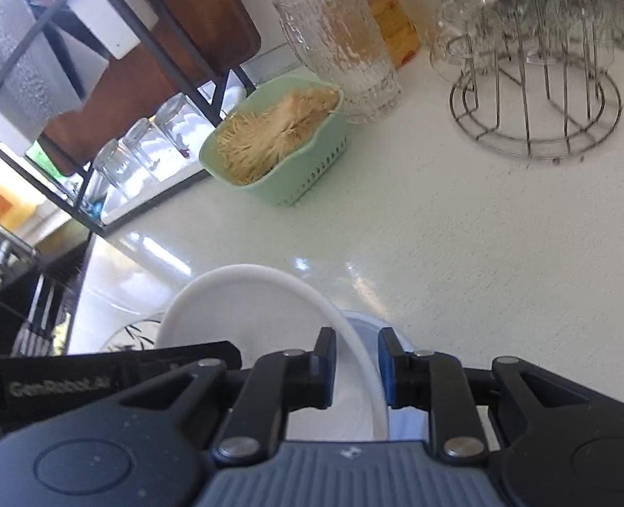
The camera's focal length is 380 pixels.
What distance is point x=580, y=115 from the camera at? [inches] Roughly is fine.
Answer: 10 in
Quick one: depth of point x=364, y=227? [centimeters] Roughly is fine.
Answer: 32 cm
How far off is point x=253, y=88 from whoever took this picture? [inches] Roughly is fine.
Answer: 21 in
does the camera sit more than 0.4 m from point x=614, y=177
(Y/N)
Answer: N
